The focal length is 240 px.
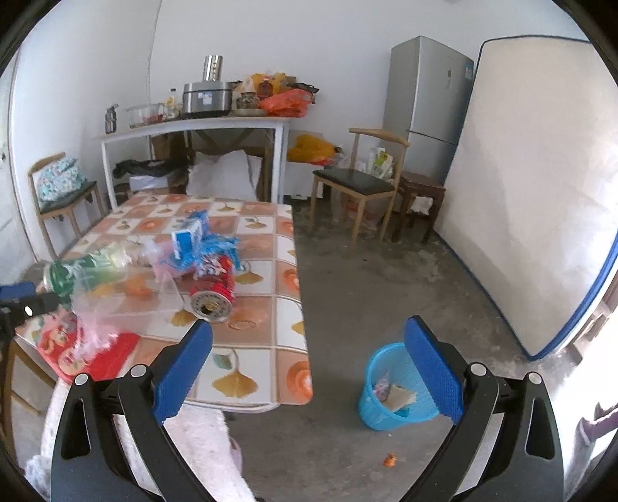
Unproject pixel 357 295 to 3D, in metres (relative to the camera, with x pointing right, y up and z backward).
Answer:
(0.240, -0.187, -1.102)

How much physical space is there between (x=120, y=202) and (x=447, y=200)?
269.9cm

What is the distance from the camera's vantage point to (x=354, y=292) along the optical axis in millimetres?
1118

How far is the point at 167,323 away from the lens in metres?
0.298

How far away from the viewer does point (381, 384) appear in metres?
0.604

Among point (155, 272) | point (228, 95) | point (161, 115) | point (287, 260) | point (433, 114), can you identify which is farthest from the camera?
point (433, 114)

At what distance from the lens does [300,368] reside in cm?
27.8

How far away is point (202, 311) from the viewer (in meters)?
0.304

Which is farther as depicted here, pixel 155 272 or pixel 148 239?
pixel 148 239

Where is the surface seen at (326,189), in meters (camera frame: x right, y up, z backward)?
(0.172, 0.560, -1.939)

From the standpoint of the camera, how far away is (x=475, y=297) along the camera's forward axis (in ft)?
3.743

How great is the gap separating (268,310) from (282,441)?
1.601ft

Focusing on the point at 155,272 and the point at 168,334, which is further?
the point at 155,272

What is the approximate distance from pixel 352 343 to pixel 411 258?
81.7 centimetres

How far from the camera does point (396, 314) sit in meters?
1.007

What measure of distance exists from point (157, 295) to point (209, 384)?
19.3cm

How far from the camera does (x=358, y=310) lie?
1.018m

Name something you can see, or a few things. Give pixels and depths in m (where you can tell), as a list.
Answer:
- red can (214, 294): 0.289 m
- blue bin (394, 390): 0.632 m
- mattress (533, 193)
- fridge (429, 104): 1.424 m
- orange scrap (389, 460)
- white shelf table (193, 128): 0.952 m
